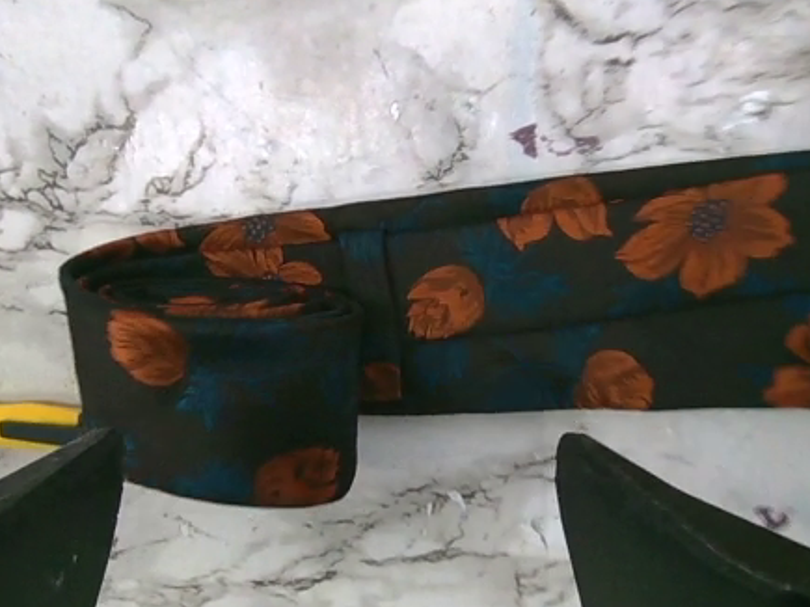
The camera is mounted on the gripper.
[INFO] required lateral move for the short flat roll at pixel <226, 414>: left
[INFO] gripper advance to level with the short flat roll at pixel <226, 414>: 0.025 m
